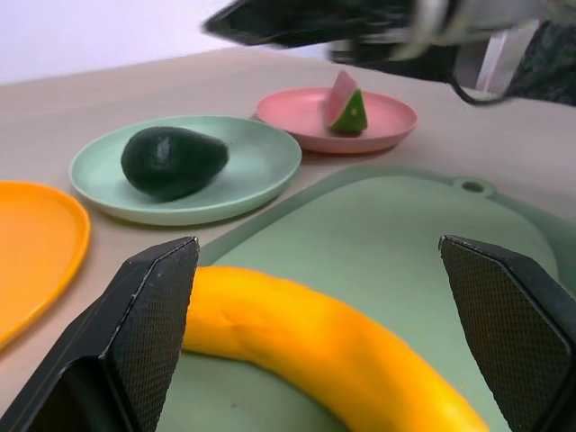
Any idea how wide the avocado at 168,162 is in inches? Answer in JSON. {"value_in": 2.8}
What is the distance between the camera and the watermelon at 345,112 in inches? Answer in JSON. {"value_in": 15.0}
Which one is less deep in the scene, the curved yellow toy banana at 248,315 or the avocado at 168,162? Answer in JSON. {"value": "curved yellow toy banana"}
